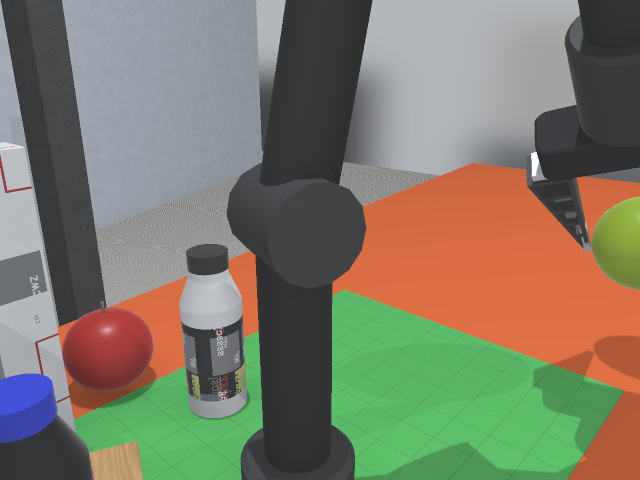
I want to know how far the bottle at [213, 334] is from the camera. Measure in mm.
390 millimeters

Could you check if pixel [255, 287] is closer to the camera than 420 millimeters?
no

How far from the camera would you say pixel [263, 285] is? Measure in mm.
281 millimeters

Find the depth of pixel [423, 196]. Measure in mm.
1048 millimeters

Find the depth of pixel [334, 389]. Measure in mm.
448 millimeters

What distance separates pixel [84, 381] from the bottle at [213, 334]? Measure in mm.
118 millimeters

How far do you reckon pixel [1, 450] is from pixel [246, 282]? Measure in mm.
442 millimeters

